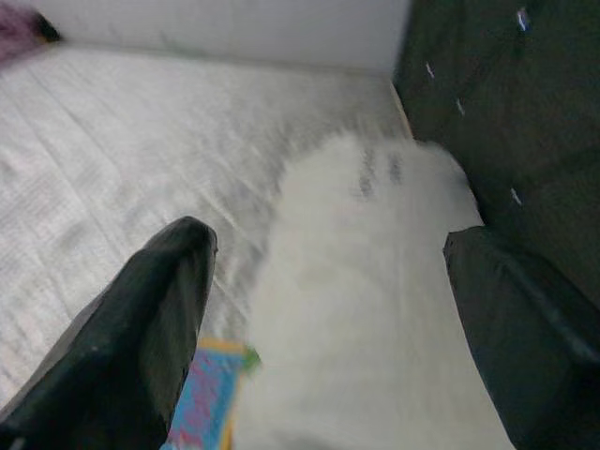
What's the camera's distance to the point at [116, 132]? 36.7 inches
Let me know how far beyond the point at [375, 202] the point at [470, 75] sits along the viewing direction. 7.3 inches
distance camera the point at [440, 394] 12.6 inches
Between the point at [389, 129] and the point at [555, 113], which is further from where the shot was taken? the point at [389, 129]
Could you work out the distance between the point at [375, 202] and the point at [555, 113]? 8.9 inches
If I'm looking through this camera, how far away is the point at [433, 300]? 15.1 inches
